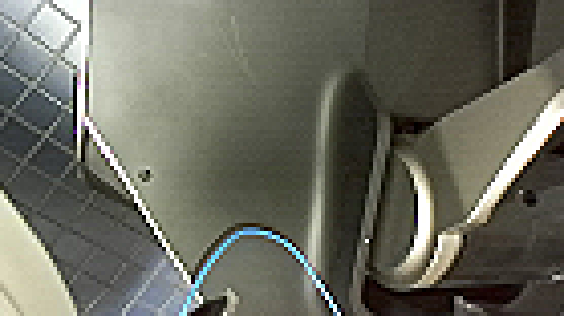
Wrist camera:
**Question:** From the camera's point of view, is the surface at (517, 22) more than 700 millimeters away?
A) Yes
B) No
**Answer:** B) No

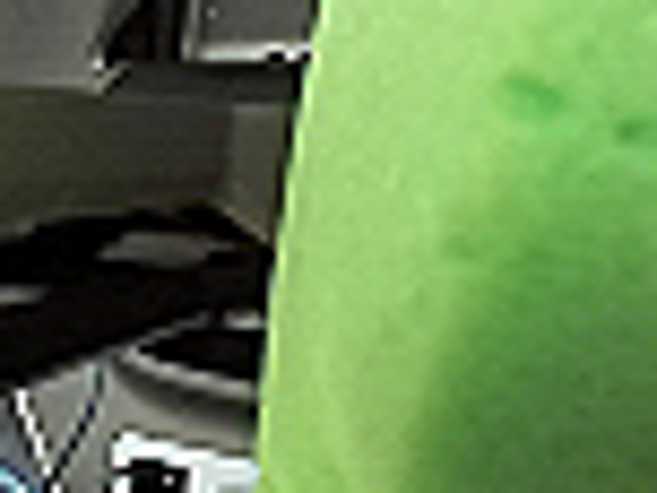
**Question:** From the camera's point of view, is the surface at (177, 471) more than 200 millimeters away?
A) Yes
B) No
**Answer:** A) Yes

